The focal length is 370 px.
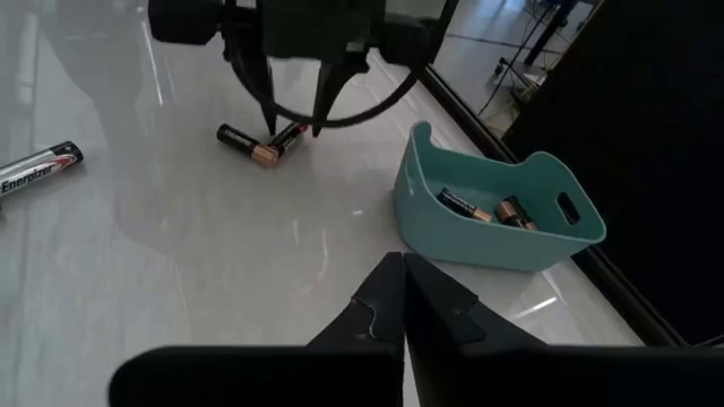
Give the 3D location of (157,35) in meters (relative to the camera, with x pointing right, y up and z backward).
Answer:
(-0.129, 0.106, -0.225)

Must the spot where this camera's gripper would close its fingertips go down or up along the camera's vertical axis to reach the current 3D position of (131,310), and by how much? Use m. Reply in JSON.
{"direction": "down", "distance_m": 0.035}

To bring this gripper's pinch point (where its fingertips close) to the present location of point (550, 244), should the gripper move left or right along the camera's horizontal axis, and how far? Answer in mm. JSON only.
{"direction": "right", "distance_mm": 120}

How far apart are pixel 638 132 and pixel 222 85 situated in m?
1.230

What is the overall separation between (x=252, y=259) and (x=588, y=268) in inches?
11.33

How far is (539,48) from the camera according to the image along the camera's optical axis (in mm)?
3176

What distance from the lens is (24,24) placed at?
302mm

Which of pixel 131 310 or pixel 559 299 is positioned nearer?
pixel 131 310

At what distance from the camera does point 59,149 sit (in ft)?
0.724

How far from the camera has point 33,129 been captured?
0.784 feet

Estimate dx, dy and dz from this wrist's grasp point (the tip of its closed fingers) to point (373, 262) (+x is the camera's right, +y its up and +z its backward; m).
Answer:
(-0.004, -0.022, -0.150)

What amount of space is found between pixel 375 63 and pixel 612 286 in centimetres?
35.9

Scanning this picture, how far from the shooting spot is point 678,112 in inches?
39.59

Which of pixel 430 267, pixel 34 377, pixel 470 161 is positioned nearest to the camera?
pixel 430 267

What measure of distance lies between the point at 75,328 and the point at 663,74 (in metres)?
1.375

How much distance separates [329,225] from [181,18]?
163 millimetres

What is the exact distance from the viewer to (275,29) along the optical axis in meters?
0.197

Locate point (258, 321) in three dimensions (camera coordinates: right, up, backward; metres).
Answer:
(-0.060, -0.065, -0.205)

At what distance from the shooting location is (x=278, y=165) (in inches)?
11.47

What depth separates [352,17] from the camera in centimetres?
20.1

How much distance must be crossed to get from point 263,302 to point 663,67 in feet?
4.260

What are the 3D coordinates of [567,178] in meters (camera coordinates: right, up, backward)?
(0.173, 0.024, -0.312)

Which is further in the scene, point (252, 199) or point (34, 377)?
point (252, 199)

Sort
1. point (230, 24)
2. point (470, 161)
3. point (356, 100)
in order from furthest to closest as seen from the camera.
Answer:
point (356, 100) > point (470, 161) > point (230, 24)

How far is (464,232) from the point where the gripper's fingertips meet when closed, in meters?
0.146

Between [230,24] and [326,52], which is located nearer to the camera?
[326,52]

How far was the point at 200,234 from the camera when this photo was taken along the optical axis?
0.751 ft
